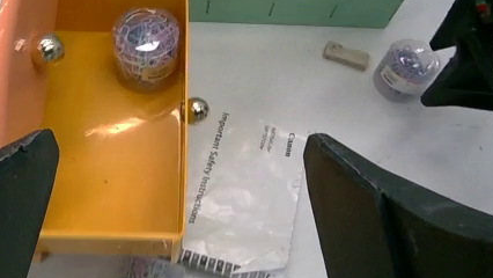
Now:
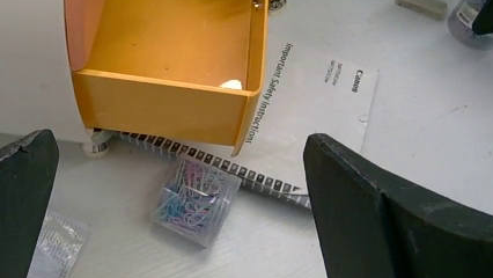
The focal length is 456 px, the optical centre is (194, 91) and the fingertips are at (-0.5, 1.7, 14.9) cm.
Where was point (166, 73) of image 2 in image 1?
[105, 187]
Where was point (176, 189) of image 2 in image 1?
out of view
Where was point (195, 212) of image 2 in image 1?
out of view
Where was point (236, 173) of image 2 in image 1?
[181, 259]
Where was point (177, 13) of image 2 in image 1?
[111, 119]
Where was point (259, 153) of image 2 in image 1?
[202, 233]
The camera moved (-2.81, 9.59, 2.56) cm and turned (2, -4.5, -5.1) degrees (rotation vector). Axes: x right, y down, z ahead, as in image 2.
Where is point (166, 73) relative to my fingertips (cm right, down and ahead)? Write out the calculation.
Match in image 1: (105, 187)
Lens distortion: small
With the camera's turn undone = (105, 187) rotated by (-2, 4.5, 5.1) degrees = (132, 196)
Parallax in y = 196 − 73 = 123 px
Pixels from centre = 196 − 91 = 105 px
Depth = (focal length × move down − pixels from centre × move ahead) / parallax = (456 × 9.59 − 105 × 2.56) / 123 = (4373.04 − 268.8) / 123 = 4104.24 / 123 = 33.4 cm
Right of the camera = (x − centre x) × depth / focal length = (166 − 194) × 33.4 / 456 = -2.1 cm
Down from the camera = (y − centre y) × depth / focal length = (73 − 91) × 33.4 / 456 = -1.3 cm
From the fingertips = (right, down, depth) − fingertips = (-2.1, -1.3, 33.4) − (-0.5, 1.7, 14.9) = (-1.6, -3.0, 18.5) cm
If I closed now, would that point be between the fingertips? no
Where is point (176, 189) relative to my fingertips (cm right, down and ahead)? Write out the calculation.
Match in image 1: out of view, so can't triangulate
Estimated depth ≈ 34.8 cm
Right of the camera = (x − centre x) × depth / focal length = (176 − 194) × 34.8 / 456 = -1.4 cm
Down from the camera = (y − centre y) × depth / focal length = (189 − 91) × 34.8 / 456 = 7.5 cm
From the fingertips = (right, down, depth) − fingertips = (-1.4, 7.5, 34.8) − (-0.5, 1.7, 14.9) = (-0.9, 5.8, 19.9) cm
If I closed now, would that point be between the fingertips? no
